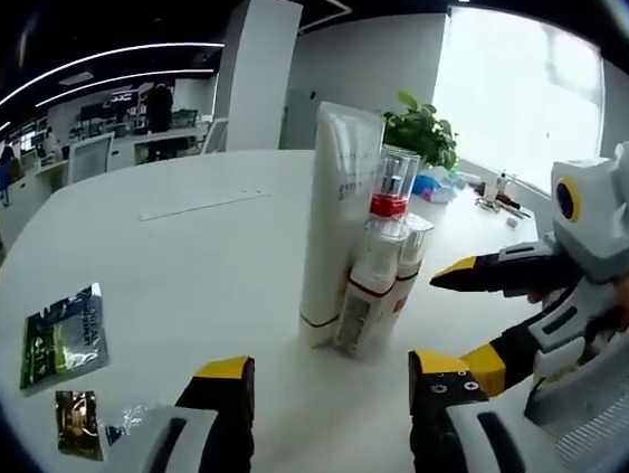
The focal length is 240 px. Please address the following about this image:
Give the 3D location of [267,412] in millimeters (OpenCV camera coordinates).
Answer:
(-37, 128, 137)

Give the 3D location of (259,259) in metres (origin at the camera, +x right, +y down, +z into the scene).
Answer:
(-0.072, 0.030, 0.305)

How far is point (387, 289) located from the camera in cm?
14.7

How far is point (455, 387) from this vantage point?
0.063 m

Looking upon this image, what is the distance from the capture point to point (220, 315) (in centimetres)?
21.4

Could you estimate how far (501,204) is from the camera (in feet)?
3.000

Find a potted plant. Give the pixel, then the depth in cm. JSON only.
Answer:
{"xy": [422, 129], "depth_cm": 74.2}

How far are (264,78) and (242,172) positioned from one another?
2469mm

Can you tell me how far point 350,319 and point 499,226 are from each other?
0.754 meters

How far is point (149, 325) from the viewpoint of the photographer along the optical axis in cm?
18.1

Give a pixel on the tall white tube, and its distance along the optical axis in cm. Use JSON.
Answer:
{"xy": [336, 204], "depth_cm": 13.1}

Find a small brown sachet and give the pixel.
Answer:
(77, 423)

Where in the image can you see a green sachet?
[66,337]

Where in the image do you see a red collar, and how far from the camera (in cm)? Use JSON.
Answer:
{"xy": [389, 205], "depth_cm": 16.5}

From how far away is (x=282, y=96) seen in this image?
264.4cm

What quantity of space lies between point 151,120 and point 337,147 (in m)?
3.733

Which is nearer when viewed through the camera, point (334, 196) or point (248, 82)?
point (334, 196)

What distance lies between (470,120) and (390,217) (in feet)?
7.887

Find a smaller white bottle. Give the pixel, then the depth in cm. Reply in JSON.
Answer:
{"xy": [413, 253], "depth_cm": 15.9}

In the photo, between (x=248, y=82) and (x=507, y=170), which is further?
(x=248, y=82)

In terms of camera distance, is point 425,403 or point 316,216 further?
point 316,216

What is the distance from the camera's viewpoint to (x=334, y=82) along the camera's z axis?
2741 millimetres

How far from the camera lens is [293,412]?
0.140 m
